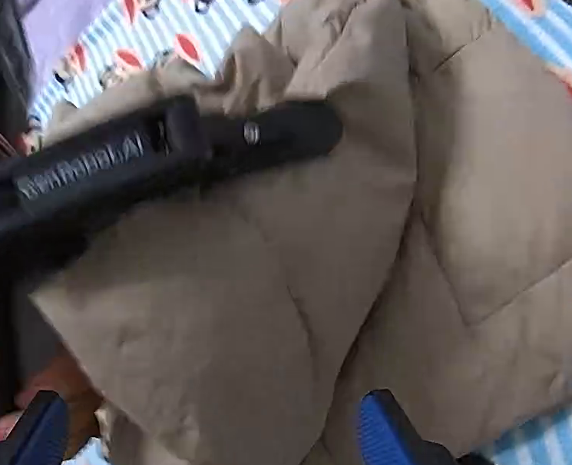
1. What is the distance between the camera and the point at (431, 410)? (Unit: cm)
Roughly 18.9 centimetres.
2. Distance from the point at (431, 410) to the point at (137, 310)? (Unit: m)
Close to 0.132 metres.
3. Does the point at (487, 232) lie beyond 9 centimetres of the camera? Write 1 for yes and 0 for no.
1
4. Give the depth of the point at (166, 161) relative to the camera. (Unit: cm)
11.6 centimetres, roughly.
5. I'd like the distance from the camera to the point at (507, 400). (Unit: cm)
It's about 17.6 centimetres away.
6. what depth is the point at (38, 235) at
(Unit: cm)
Somewhere near 11.2 centimetres.
